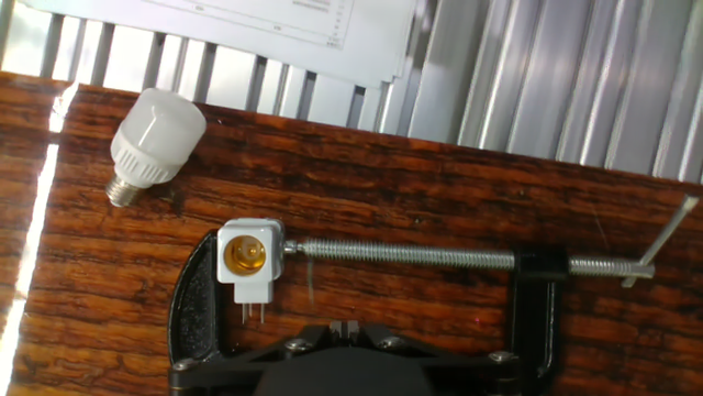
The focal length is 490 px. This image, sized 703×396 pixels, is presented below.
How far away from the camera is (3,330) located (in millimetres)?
385

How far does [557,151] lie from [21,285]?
0.428 metres

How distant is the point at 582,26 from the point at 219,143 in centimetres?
29.4

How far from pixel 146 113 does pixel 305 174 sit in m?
0.120

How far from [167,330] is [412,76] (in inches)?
10.52

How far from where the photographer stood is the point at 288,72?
1.258ft

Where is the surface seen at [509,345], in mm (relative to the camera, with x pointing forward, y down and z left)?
(384, 117, -119)

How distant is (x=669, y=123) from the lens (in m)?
0.388

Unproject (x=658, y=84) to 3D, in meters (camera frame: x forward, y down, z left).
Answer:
(0.387, -0.085, -0.235)

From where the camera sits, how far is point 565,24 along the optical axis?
0.384 meters

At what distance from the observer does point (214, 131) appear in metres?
0.383

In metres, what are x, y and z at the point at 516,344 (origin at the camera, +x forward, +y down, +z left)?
(0.376, 0.114, -0.122)

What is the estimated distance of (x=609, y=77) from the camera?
0.386 meters

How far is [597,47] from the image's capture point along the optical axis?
0.385 m

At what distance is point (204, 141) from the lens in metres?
0.383

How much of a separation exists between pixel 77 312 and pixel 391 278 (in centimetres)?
24.4

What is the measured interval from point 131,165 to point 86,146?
0.238 feet

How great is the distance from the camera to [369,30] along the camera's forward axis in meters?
0.381
